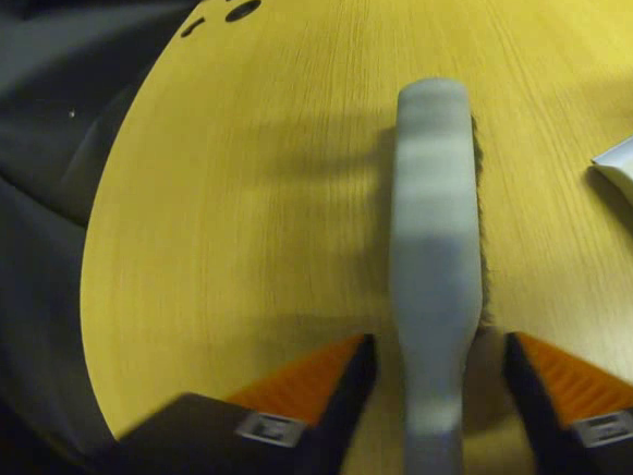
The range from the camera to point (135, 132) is 34 cm.
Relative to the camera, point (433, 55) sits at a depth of 21 cm.
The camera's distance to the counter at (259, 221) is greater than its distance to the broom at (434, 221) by 9 cm.
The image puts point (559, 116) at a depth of 15 cm.
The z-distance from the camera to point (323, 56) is 25 cm.
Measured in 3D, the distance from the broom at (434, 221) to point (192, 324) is 18 cm.
